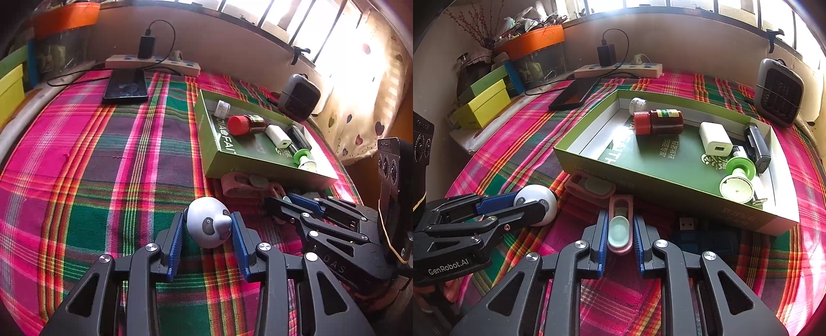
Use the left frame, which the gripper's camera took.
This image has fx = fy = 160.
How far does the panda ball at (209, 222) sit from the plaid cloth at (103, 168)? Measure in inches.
The distance separating the plaid cloth at (103, 168) and the panda ball at (209, 222) is roughly 4.4 inches.
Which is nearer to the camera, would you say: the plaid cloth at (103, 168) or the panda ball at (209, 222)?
From the camera's viewpoint, the closer of the plaid cloth at (103, 168) and the panda ball at (209, 222) is the panda ball.
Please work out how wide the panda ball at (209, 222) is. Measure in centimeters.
The width of the panda ball at (209, 222) is 3.2 centimeters.
